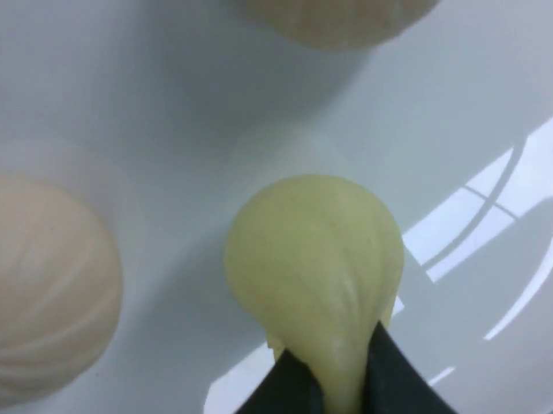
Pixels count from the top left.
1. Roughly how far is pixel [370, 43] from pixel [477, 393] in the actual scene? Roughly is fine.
Approx. 13 cm
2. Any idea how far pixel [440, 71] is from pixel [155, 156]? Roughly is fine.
Approx. 8 cm
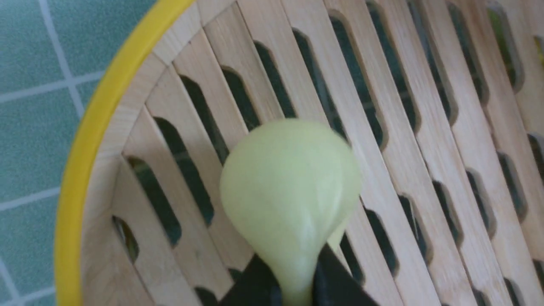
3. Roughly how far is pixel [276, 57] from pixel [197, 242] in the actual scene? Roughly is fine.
Approx. 7 cm
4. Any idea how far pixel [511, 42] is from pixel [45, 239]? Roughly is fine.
Approx. 20 cm
